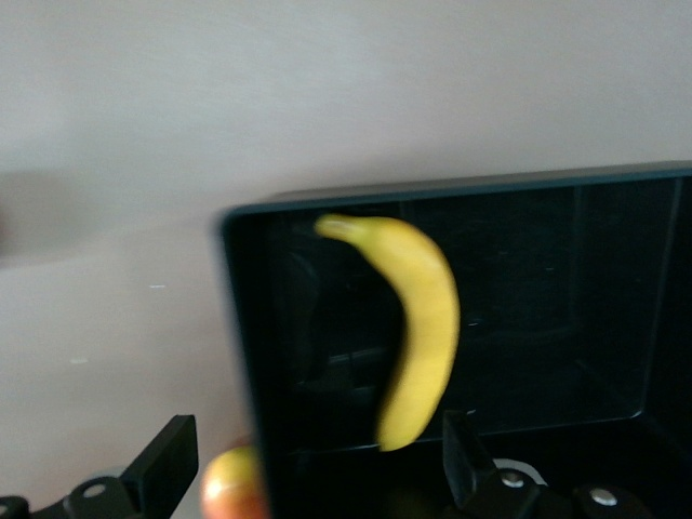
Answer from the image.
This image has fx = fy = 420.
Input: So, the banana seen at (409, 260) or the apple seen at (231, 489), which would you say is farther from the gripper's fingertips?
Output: apple
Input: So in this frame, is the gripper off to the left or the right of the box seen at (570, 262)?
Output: left
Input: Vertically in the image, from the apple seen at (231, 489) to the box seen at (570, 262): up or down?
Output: up
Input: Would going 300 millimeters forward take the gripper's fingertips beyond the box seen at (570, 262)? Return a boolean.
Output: true
